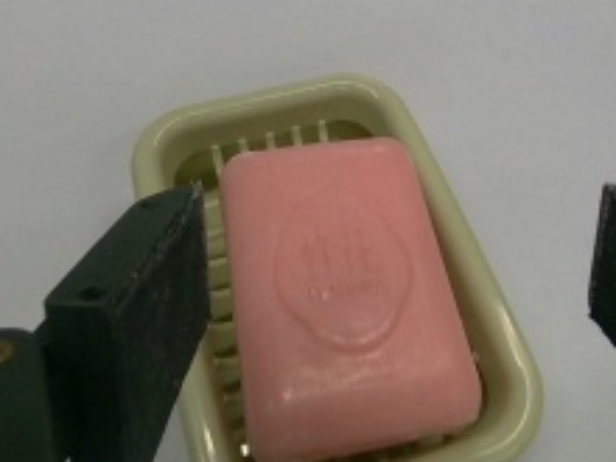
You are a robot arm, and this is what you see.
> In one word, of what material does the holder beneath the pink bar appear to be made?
Plastic
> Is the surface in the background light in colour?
Yes, it is.
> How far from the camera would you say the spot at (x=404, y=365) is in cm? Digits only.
13.0
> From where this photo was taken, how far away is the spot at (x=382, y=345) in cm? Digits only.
13.1
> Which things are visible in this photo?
The photo shows a pink bar of soap in a pale green soap dish on a light surface, with dark gripper jaws at the edges.
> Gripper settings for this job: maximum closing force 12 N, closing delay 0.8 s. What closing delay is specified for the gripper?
The specified closing delay is 0.8 s.
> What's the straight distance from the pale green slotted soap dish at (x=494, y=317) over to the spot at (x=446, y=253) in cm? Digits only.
2.2
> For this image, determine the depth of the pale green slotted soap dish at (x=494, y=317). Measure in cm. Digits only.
15.4
